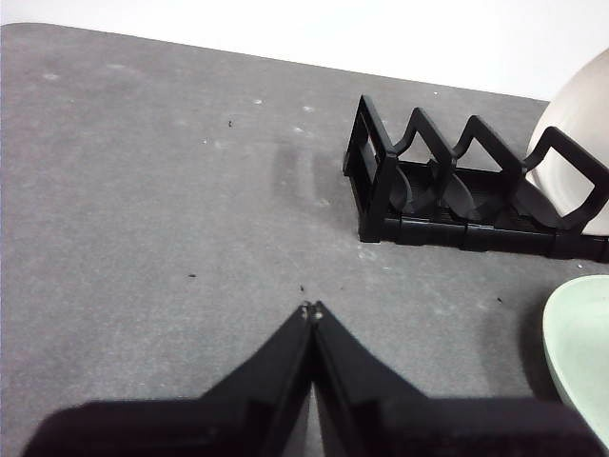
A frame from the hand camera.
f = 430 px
greater camera distance (point 591,326, point 524,247) - Point 524,247
estimated depth of point 412,288 - 31 centimetres
3D dist point 496,196 to point 35,388 - 34 centimetres
